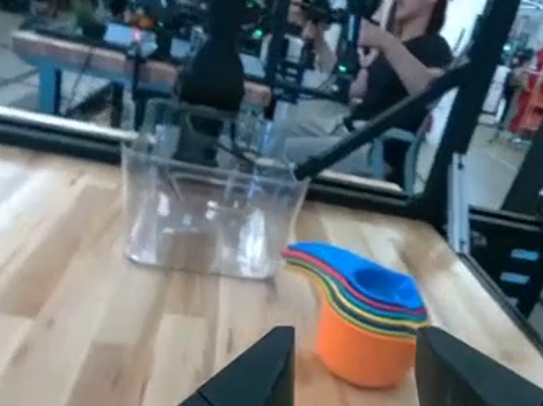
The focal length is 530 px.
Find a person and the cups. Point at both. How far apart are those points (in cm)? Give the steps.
Person: pixel (418, 36), depth ≈ 229.2 cm
Cups: pixel (364, 325), depth ≈ 37.9 cm
Offset across the image ≈ 110.2 cm
Depth offset = 229.2 - 37.9 = 191.3 cm
Distance = √(offset across the image² + depth offset²) = √(110.2² + 191.3²) = 220.8 cm
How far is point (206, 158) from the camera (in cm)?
70.4
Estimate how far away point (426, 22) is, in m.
2.272
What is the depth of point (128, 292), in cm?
44.7
